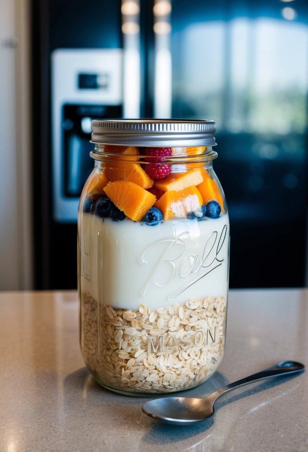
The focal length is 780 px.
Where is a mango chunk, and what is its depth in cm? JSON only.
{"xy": [179, 203], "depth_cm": 48.6}
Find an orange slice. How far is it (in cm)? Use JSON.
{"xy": [130, 198], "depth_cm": 47.8}
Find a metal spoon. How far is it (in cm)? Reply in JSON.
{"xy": [206, 404], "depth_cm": 48.3}
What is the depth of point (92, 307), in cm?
51.4
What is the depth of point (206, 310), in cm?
51.0
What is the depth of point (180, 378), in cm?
50.5
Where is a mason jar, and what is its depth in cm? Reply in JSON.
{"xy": [152, 257], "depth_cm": 48.8}
